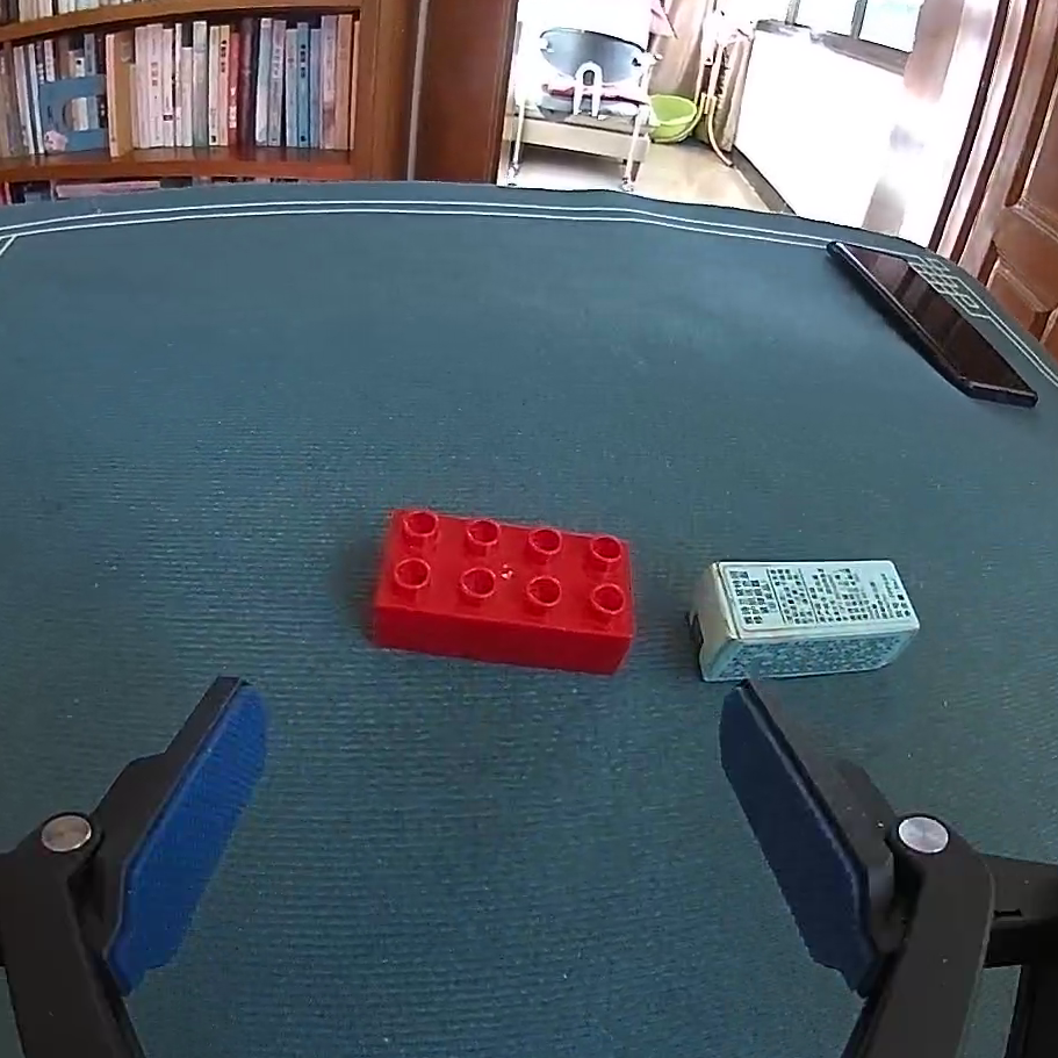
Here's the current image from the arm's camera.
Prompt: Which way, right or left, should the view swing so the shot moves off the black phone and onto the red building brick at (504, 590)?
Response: left

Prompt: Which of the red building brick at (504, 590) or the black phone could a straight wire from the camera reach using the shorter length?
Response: the red building brick

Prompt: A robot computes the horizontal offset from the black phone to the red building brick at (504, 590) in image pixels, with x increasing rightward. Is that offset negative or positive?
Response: negative

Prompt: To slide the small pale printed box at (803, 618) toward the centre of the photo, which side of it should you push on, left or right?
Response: right

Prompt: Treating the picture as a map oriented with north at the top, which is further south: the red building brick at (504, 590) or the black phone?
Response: the red building brick

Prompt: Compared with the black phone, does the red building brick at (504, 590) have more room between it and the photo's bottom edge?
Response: no

